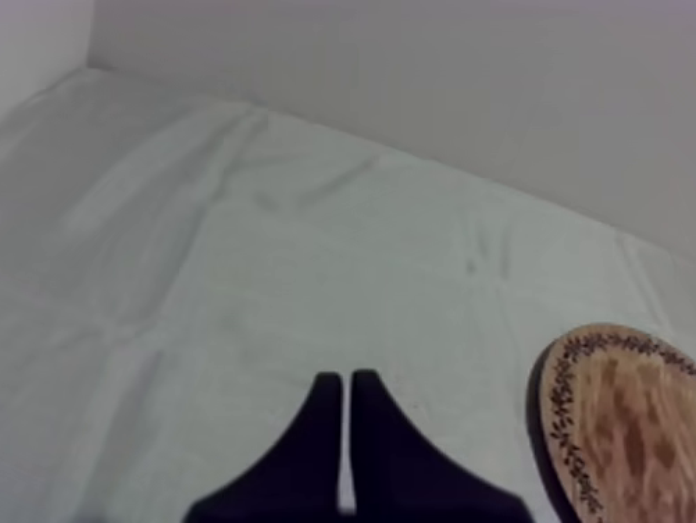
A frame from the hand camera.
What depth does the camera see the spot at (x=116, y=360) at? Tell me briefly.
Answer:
From the viewpoint of this photo, the spot at (x=116, y=360) is 320 millimeters away.
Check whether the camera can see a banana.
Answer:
no
